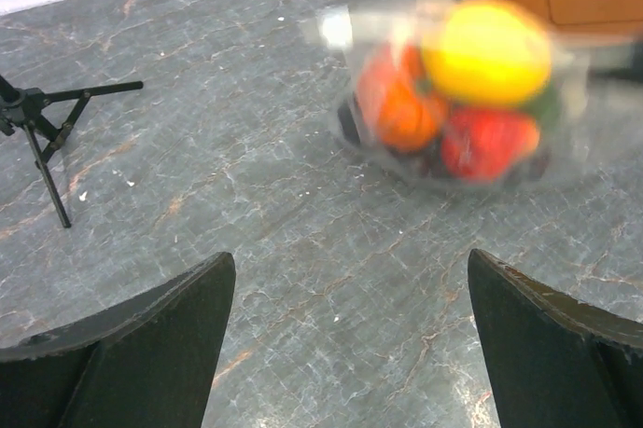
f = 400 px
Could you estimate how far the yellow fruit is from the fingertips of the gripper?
Estimated at 171 millimeters.
